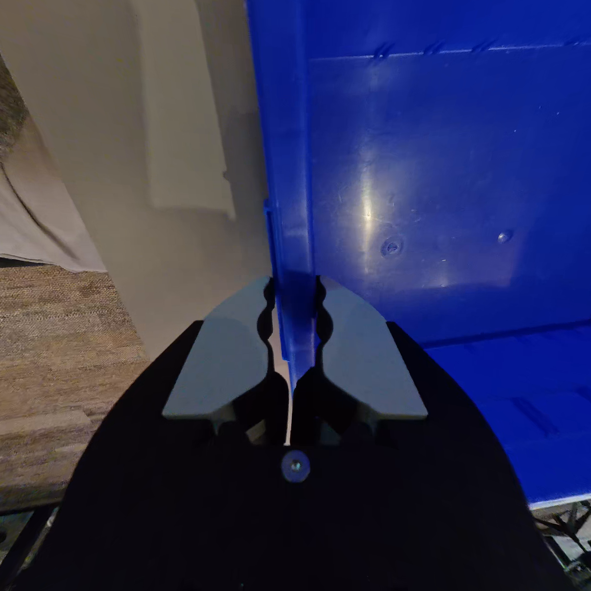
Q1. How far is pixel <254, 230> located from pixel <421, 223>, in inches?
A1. The direct distance between pixel <254, 230> and pixel <421, 223> works out to 3.9in.

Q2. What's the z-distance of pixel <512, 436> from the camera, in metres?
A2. Pixel <512, 436> sits 0.145m from the camera.

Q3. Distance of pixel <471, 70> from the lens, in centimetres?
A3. Measured from the camera, pixel <471, 70> is 11.3cm away.

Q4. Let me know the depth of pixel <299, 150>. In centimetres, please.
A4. The distance from the camera to pixel <299, 150> is 8.4cm.

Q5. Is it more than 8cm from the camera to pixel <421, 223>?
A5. Yes

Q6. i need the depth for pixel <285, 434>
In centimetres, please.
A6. The distance from the camera to pixel <285, 434> is 16.1cm.

